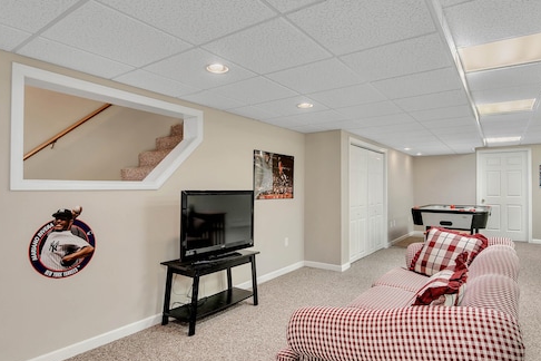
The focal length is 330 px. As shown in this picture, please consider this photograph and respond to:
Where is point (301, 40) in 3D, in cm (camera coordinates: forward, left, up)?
(201, -19, 85)

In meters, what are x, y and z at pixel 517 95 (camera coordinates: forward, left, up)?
(3.27, -2.50, 0.86)

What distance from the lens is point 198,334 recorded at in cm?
286

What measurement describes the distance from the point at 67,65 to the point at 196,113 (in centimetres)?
127

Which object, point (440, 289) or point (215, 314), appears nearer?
point (440, 289)

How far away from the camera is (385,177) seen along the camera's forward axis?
21.9 feet

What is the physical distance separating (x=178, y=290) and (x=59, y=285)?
1.10 meters

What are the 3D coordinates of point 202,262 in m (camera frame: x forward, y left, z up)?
(3.04, 0.63, -0.75)

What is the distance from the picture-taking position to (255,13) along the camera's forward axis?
172cm

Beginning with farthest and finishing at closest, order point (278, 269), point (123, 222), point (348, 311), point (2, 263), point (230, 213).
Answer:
1. point (278, 269)
2. point (230, 213)
3. point (123, 222)
4. point (2, 263)
5. point (348, 311)

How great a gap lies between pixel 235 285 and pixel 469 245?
2561 mm

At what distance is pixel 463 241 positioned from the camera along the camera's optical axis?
9.45 feet

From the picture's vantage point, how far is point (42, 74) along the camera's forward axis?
7.94 ft

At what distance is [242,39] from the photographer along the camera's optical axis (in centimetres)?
201

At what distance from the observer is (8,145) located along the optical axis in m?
2.28

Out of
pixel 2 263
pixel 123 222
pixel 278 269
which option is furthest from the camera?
pixel 278 269

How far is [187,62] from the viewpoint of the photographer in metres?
2.40

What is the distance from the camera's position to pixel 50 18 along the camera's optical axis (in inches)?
71.4

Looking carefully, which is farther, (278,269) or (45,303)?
(278,269)

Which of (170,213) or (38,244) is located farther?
(170,213)

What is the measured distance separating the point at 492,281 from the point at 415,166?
7.92 metres

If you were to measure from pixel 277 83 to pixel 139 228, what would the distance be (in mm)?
1796

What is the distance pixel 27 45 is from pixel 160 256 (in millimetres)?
1968
